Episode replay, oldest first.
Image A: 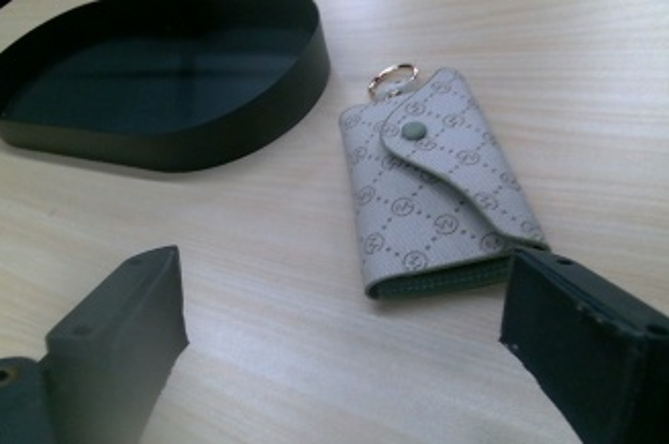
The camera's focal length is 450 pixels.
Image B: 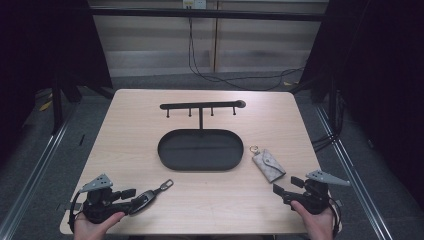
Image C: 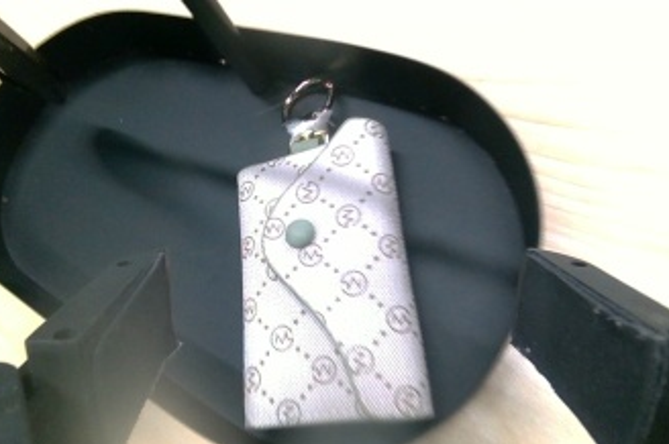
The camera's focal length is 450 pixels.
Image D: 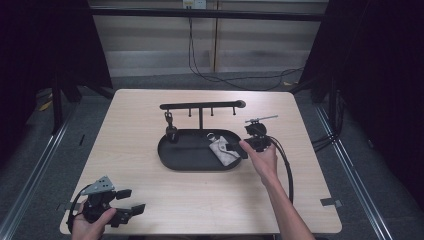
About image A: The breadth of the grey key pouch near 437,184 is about 61 millimetres.
